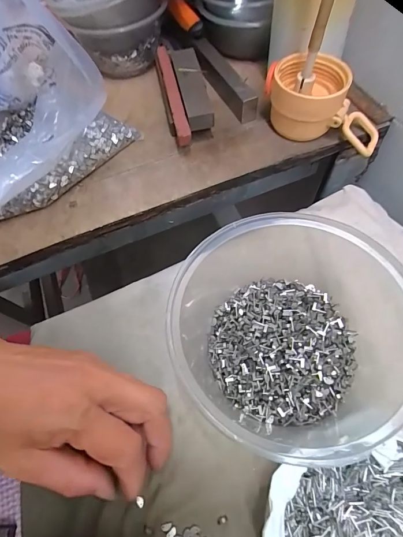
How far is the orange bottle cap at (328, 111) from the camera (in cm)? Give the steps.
Edges: (271, 125), (374, 125)
Physical span ≈ 9.2 cm
Apparent span = 374 - 271 = 103 px
Focal length ≈ 320 px
Depth = focal length × physical span / apparent span = 320 × 9.2 / 103 = 28.6 cm
